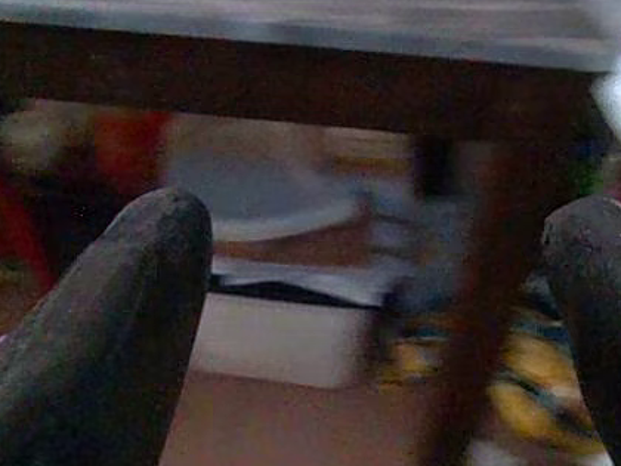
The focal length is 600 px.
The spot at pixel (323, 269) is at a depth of 83 centimeters.
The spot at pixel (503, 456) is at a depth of 86 centimeters.
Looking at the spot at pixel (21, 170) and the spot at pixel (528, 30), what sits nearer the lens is the spot at pixel (528, 30).
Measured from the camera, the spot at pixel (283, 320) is 86 centimeters away.
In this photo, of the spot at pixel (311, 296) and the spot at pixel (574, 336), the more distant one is the spot at pixel (311, 296).
